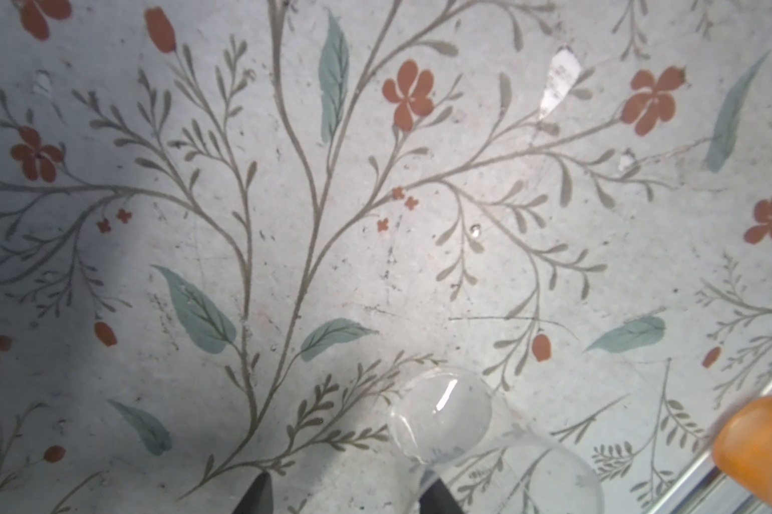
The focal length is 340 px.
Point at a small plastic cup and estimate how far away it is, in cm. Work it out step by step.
Location: (526, 491)
Edges: (392, 487), (596, 476)
Size in the image = √((596 - 392)² + (487 - 476)²) = 204 px
True size ≈ 8.8 cm
Depth = focal length × true size / size in the image = 340 × 8.8 / 204 = 14.7 cm
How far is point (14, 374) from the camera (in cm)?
11.0
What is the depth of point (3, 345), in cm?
10.7
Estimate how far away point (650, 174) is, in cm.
11.0
